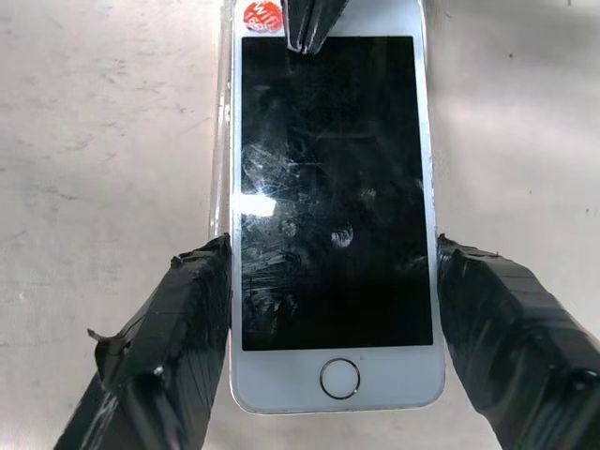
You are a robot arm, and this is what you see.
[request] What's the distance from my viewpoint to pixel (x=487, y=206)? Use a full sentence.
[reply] The camera sees pixel (x=487, y=206) at a depth of 11.8 cm.
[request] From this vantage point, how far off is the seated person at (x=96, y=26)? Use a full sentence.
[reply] I can't tell, because I don't see any seated person.
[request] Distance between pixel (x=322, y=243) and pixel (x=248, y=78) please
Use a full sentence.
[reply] Pixel (x=322, y=243) and pixel (x=248, y=78) sit about 4.7 cm from each other.
